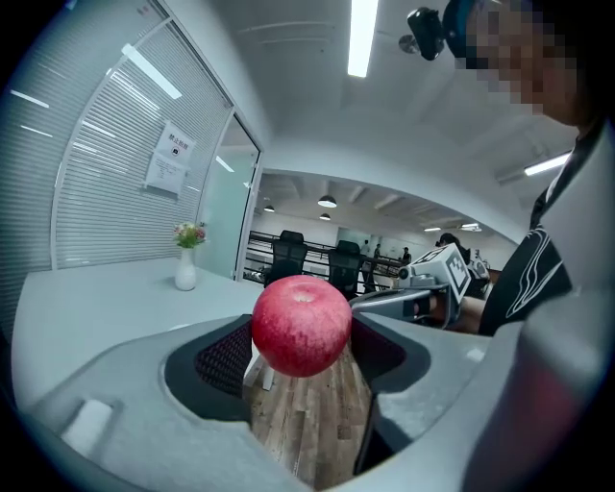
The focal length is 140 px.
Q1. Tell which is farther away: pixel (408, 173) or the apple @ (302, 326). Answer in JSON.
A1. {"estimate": "pixel (408, 173)"}

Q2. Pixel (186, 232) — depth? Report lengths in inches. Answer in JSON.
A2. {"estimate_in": 20.9}

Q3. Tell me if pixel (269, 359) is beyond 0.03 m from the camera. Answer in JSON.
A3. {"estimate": true}

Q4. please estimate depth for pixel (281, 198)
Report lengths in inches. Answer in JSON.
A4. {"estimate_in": 175.2}

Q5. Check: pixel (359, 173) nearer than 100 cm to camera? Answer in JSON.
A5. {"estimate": false}

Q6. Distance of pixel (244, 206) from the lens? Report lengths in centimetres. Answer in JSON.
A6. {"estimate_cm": 214.4}

